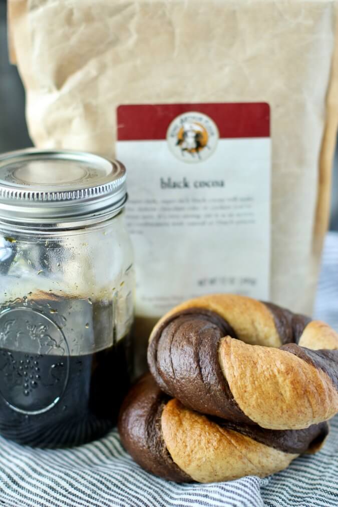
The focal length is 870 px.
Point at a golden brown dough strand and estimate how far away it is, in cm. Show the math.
Pixel: (216, 448)
Opposite edges: (161, 428), (282, 469)
Size in the image = sqrt((282 - 161)^2 + (469 - 428)^2) = 128 px
Real size: about 6.3 cm
Depth = focal length * real size / size in the image = 870 * 6.3 / 128 = 42.8 cm
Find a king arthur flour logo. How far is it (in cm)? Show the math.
Pixel: (192, 137)
Opposite edges: (170, 148), (216, 125)
Size in the image = sqrt((216 - 170)^2 + (148 - 125)^2) = 51 px
Real size: about 3.1 cm
Depth = focal length * real size / size in the image = 870 * 3.1 / 51 = 52.9 cm
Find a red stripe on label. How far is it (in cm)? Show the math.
Pixel: (165, 113)
Opposite edges: (117, 120), (269, 117)
Size in the image = sqrt((269 - 117)^2 + (120 - 117)^2) = 152 px
Real size: about 8.9 cm
Depth = focal length * real size / size in the image = 870 * 8.9 / 152 = 50.9 cm
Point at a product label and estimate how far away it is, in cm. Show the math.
Pixel: (197, 200)
Opposite edges: (194, 104), (200, 295)
Size in the image = sqrt((200 - 194)^2 + (295 - 104)^2) = 191 px
Real size: about 11.5 cm
Depth = focal length * real size / size in the image = 870 * 11.5 / 191 = 52.4 cm
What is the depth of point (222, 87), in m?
0.508
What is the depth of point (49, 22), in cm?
49.0
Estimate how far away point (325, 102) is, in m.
0.520
